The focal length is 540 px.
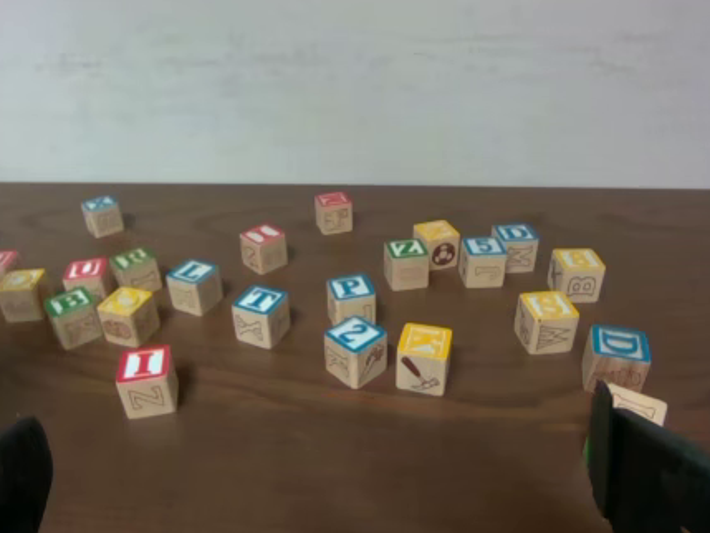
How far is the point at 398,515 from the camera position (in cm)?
26.8

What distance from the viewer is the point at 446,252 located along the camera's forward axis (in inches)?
17.67

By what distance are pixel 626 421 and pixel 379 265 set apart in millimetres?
381

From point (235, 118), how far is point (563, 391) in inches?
17.43

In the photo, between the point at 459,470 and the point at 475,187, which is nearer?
the point at 459,470

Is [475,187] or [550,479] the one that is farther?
[475,187]

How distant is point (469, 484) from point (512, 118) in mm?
410

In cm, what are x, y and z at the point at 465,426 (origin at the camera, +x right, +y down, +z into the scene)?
(6.4, 9.3, 31.8)

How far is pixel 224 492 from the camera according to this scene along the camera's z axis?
0.912 feet

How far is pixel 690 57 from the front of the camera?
53.4 centimetres

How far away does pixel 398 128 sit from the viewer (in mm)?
590

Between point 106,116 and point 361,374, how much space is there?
47.3 centimetres

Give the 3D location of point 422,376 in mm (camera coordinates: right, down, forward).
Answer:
(41, 68, 334)

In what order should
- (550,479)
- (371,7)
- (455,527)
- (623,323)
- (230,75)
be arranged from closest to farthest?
(455,527), (550,479), (623,323), (371,7), (230,75)

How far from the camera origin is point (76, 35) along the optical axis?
56.9 cm

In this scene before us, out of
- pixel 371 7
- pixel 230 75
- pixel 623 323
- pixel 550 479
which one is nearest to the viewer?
pixel 550 479

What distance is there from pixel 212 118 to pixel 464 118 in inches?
10.96

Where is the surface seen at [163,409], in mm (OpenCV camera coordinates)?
(-119, 88, 323)

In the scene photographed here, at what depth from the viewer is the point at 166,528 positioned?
10.25 inches

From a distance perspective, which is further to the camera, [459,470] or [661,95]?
[661,95]

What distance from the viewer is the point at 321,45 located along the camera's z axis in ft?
1.816

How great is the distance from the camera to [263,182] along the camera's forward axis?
25.07 inches

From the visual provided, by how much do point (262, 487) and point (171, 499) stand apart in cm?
4.8
